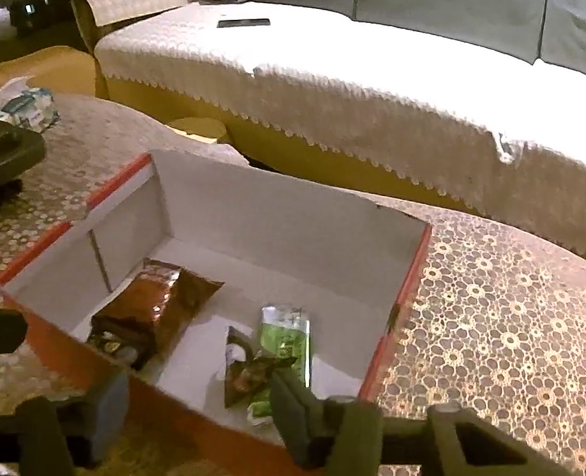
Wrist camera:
estimated depth of the surface at column 365, row 64: 1107 mm
nearest pick (the surface at column 89, row 14, the surface at column 486, row 319): the surface at column 486, row 319
camera-to-surface at column 558, row 353 distance: 387 mm
the surface at column 218, row 203 distance to camera: 444 mm
camera range gap the surface at column 401, row 39 over the surface at column 488, row 453: 1201 mm
point-to-point distance the surface at column 365, row 64–the surface at column 218, row 203: 811 mm
the surface at column 486, row 319 ↔ the surface at column 89, row 14 distance: 1517 mm
